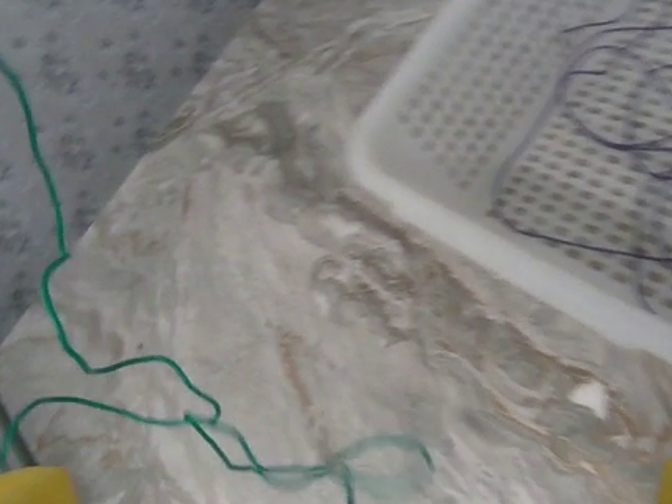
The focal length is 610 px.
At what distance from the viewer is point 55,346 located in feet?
1.957

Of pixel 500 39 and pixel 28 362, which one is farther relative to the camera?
pixel 28 362

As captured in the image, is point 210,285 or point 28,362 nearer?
point 210,285

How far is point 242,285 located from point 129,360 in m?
0.125

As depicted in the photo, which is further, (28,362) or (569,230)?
(28,362)

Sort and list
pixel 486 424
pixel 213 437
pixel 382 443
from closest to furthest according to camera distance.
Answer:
pixel 486 424 < pixel 382 443 < pixel 213 437

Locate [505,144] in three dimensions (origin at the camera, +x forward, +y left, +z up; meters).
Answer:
(0.413, -0.115, 0.073)

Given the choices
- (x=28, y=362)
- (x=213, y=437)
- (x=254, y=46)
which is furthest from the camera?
(x=254, y=46)

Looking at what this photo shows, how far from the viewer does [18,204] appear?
669mm

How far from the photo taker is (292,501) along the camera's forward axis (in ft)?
1.293

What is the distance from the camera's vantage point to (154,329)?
53.6 cm

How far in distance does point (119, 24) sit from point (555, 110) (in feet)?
1.588

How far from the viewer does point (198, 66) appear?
74.7cm

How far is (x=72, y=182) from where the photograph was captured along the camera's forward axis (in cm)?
70.0

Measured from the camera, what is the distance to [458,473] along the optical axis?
0.348 meters

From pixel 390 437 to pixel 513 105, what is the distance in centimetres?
23.2

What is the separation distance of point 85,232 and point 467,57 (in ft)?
1.506

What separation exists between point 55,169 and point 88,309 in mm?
182

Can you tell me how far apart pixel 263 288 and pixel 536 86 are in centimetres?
25.3

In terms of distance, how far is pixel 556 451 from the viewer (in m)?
0.326

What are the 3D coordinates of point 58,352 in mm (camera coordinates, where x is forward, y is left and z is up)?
(589, 264, -96)

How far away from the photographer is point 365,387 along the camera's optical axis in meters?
0.404

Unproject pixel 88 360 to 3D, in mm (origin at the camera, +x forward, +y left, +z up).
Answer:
(561, 224, -99)
